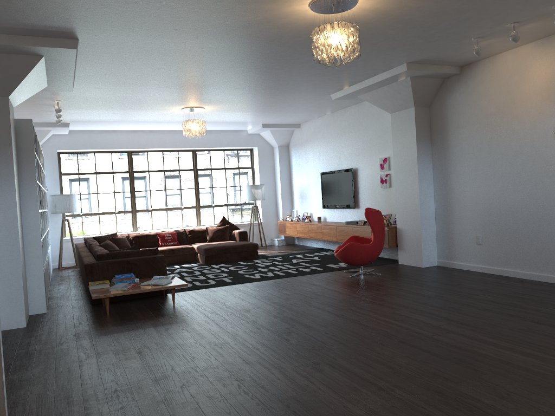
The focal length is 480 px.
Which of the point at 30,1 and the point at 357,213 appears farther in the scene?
the point at 357,213

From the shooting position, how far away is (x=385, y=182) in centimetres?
880

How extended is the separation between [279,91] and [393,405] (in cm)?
599

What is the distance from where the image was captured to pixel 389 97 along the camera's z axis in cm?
775

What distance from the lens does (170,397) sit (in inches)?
124

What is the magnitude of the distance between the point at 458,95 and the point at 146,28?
4642 mm

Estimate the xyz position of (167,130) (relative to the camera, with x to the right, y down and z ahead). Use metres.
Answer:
(-2.61, -1.85, 11.43)

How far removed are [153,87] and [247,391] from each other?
5202mm

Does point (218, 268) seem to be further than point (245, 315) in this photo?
Yes

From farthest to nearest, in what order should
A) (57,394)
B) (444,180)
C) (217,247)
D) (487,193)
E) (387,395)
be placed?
1. (217,247)
2. (444,180)
3. (487,193)
4. (57,394)
5. (387,395)

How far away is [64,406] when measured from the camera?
3.13 meters

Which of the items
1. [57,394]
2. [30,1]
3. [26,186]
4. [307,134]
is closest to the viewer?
[57,394]

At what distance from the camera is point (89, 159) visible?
11.1m

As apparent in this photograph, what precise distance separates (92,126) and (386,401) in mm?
9120

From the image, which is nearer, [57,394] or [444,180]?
[57,394]

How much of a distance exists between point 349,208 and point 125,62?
18.6ft

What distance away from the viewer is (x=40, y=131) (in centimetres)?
974

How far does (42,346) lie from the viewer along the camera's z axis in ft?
14.9

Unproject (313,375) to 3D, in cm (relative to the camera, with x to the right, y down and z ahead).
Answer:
(26, 118, 340)

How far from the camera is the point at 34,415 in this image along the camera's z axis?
9.92ft

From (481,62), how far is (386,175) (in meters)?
2.66

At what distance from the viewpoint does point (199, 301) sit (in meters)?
6.11

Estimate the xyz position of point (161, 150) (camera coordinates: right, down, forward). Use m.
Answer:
(-2.82, -1.39, 11.68)
